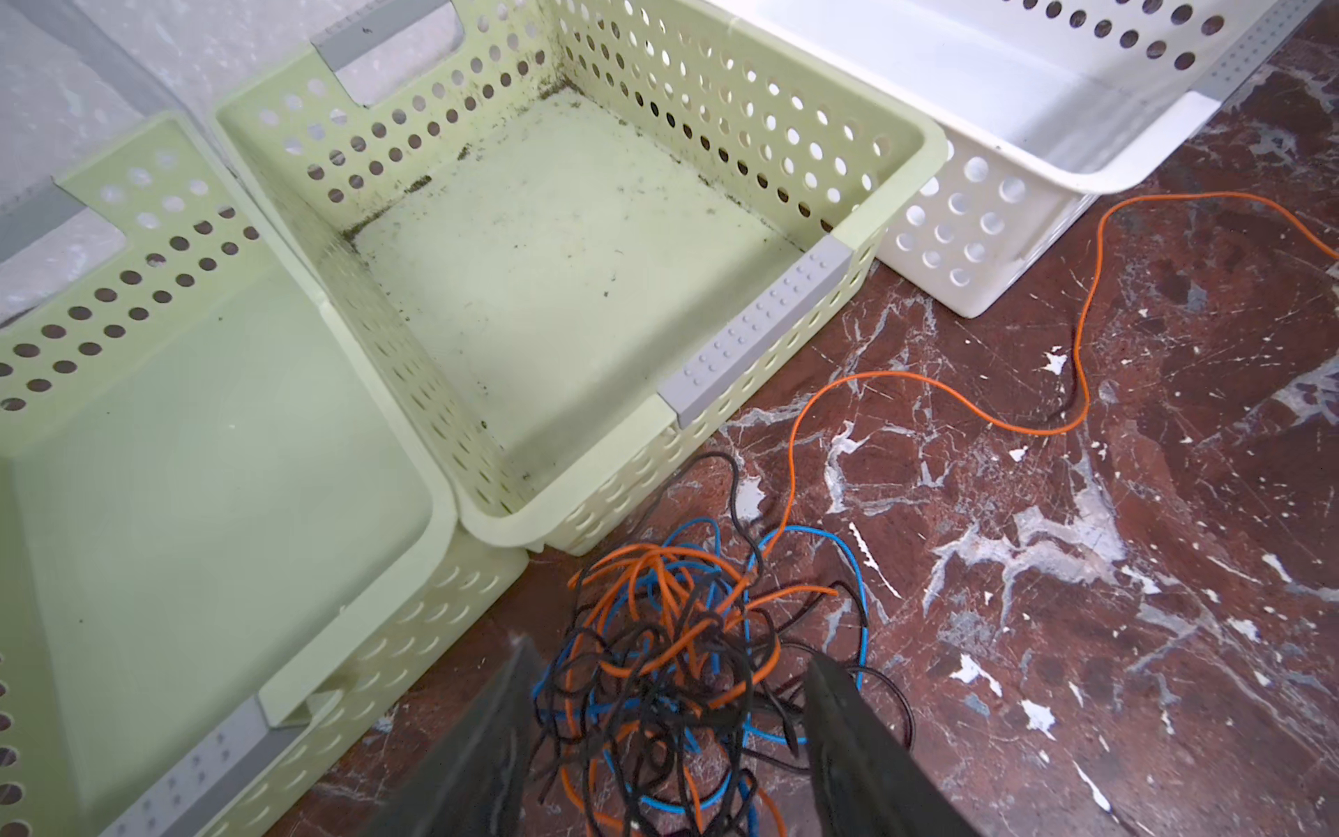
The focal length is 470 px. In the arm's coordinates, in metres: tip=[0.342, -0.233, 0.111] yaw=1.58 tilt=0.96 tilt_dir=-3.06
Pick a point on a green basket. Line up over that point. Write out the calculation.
Green basket: at (546, 224)
Spot straight below the gripper: (692, 680)
Offset right in the picture ≈ -0.084 m
Offset up in the picture ≈ 0.233 m
Picture right, in the arm's axes = (cos(yaw), sin(yaw)) = (cos(1.58), sin(1.58)) = (-0.009, 1.000)
Picture up, in the arm's axes = (-sin(yaw), cos(yaw)) = (-1.000, -0.009)
Move = offset right × picture right + offset up × picture up = -0.084 × (-0.009, 1.000) + 0.233 × (-1.000, -0.009) = (-0.232, -0.086) m
Goal = tip + move = (0.342, -0.233) + (-0.232, -0.086) = (0.110, -0.319) m
Distance to move = √((-0.232)² + (-0.086)²) = 0.247 m
Lined up to begin with (within 0.02 m)? 0.247 ≥ 0.02, so no
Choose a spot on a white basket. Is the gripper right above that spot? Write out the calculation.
White basket: at (1067, 91)
Spot straight below the gripper: (692, 680)
Offset right in the picture ≈ 0.235 m
Offset up in the picture ≈ 0.292 m
Picture right, in the arm's axes = (cos(yaw), sin(yaw)) = (cos(1.58), sin(1.58)) = (-0.009, 1.000)
Picture up, in the arm's axes = (-sin(yaw), cos(yaw)) = (-1.000, -0.009)
Move = offset right × picture right + offset up × picture up = 0.235 × (-0.009, 1.000) + 0.292 × (-1.000, -0.009) = (-0.294, 0.232) m
Goal = tip + move = (0.342, -0.233) + (-0.294, 0.232) = (0.048, -0.001) m
Distance to move = √((-0.294)² + 0.232²) = 0.375 m
Lined up (within 0.02 m)? 0.375 ≥ 0.02, so no
